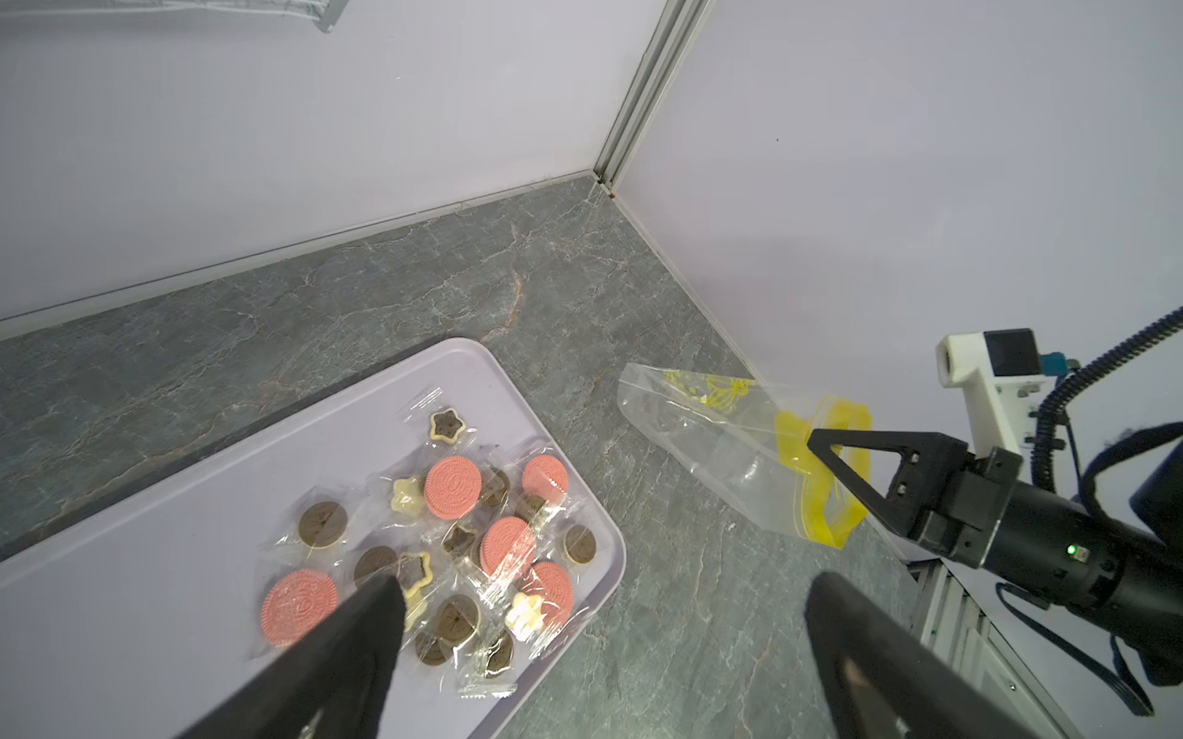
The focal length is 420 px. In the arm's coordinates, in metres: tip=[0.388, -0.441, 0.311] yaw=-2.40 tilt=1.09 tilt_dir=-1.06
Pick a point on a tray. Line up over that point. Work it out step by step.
Tray: at (161, 543)
Going straight down, the gripper lands at: (452, 635)
Gap right in the picture: about -0.191 m
Gap up in the picture: about 0.048 m
Picture right, in the arm's axes = (cos(yaw), sin(yaw)) = (cos(-2.40), sin(-2.40)) = (-0.737, -0.675)
Picture up, in the arm's axes = (-sin(yaw), cos(yaw)) = (0.675, -0.737)
Move = gap right * picture right + gap up * picture up = -0.191 * (-0.737, -0.675) + 0.048 * (0.675, -0.737) = (0.173, 0.094) m
Goal = tip + move = (0.388, -0.441) + (0.173, 0.094) = (0.561, -0.347) m
Distance to move = sqrt(0.173^2 + 0.094^2) = 0.197 m
Lined up before the move (within 0.02 m)? 0.197 >= 0.02, so no
